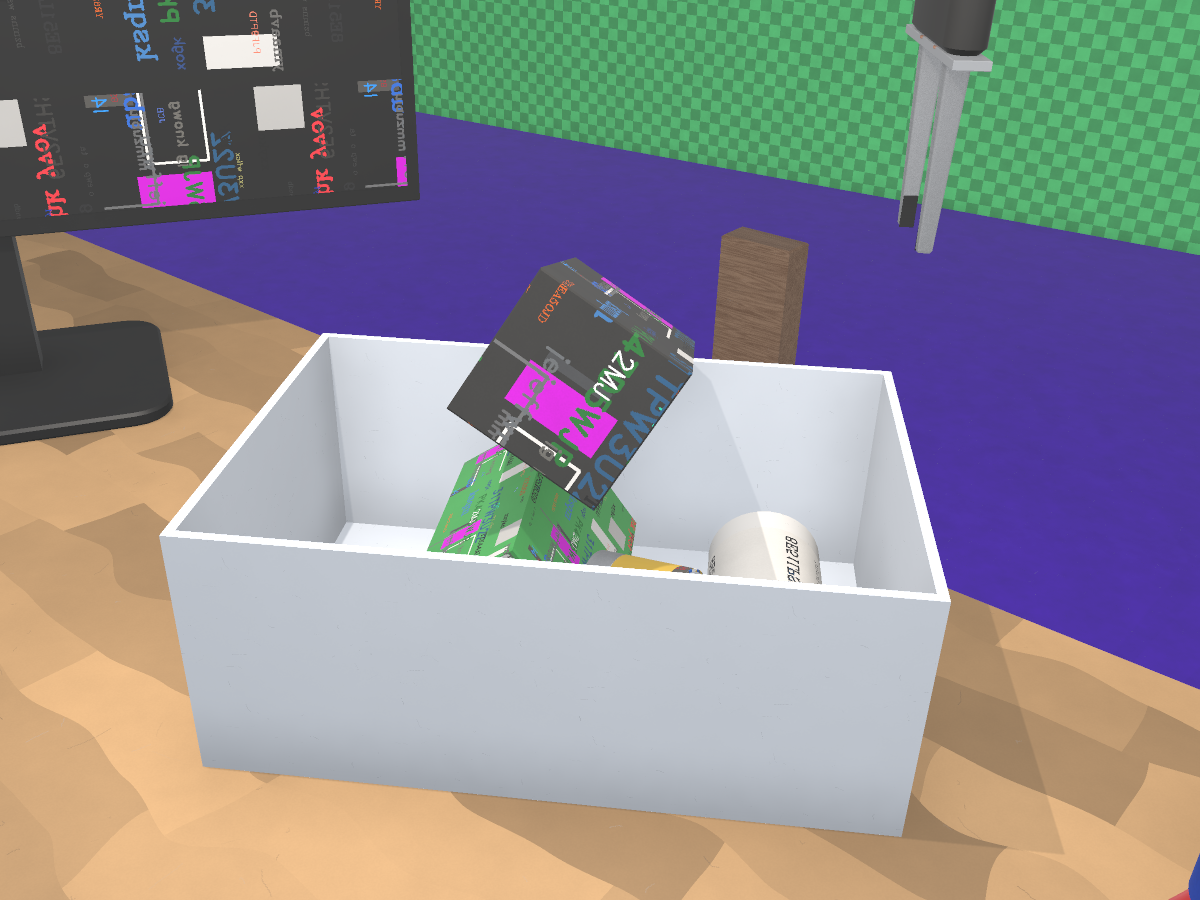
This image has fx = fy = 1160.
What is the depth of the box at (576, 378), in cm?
46.3
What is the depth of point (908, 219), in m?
0.81
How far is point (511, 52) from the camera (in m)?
4.50
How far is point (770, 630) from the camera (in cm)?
43.8
